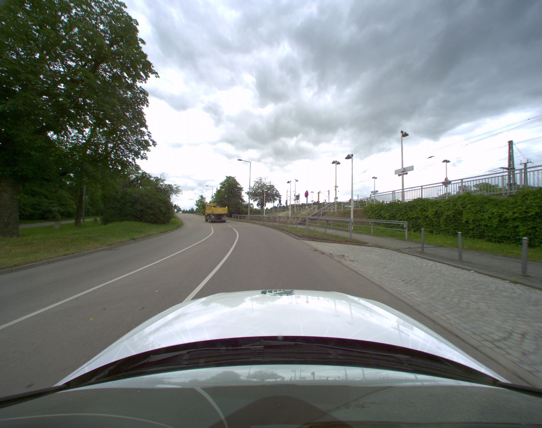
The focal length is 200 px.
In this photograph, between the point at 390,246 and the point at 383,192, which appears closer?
the point at 390,246

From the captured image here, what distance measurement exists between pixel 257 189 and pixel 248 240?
29.6 metres

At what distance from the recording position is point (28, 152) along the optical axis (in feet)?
32.1

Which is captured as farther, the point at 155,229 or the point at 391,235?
the point at 155,229

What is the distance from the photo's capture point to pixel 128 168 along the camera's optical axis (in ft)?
52.0

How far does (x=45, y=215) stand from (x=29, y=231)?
61.3 ft

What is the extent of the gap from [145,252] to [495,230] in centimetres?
1670

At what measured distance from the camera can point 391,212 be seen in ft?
51.5

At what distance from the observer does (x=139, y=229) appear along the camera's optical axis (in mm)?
15635

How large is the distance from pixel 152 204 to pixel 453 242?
77.6 feet

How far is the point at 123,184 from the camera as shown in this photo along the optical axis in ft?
96.6

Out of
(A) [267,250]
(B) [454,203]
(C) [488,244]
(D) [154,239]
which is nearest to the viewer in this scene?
(A) [267,250]

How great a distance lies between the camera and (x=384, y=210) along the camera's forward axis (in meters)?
16.4

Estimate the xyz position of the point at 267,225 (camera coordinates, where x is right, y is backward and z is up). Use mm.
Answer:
(-796, -22887, -1433)

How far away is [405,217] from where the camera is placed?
14780 mm

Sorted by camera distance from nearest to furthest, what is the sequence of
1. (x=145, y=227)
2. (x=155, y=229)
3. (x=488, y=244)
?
(x=488, y=244)
(x=155, y=229)
(x=145, y=227)

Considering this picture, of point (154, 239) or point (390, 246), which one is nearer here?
point (390, 246)

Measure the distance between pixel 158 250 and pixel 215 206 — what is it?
28.5 meters

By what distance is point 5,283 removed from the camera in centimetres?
506

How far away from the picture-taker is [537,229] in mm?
8907

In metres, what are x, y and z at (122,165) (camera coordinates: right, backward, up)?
(-11.42, -15.15, 3.50)

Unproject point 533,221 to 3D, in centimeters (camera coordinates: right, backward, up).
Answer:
(1153, -905, -37)

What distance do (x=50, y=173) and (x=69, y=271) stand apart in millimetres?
8961
